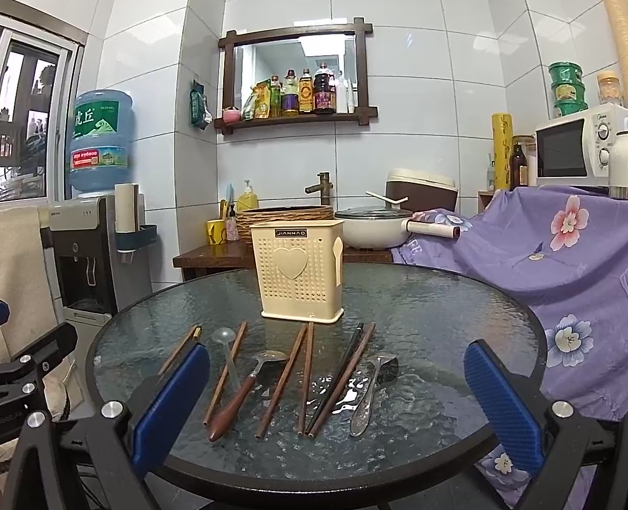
Which one is more in the foreground, point (185, 121) or the holder at (299, 272)?
the holder at (299, 272)

does point (463, 160) sit closer to the lens than point (414, 421) does
no

How far apart, point to point, are point (331, 176) and the holder at (299, 272)? No need to be exact. Don't use digits.
one hundred four centimetres

Could you estimate how much farther point (510, 94) is from the camera than point (464, 225)? No need to be exact. Don't use digits.
twenty-five centimetres

Tell me how far into the scene point (331, 176) sits, measured from the camera. No need to be exact. Don't use digits.
one hundred forty-five centimetres

What's the camera's distance to point (238, 44)? No need to be exact. Don't use digits.
one hundred thirty-four centimetres

Point (464, 225) to point (463, 160), how far? No need to be exact. Don't use digits.
fifty-nine centimetres

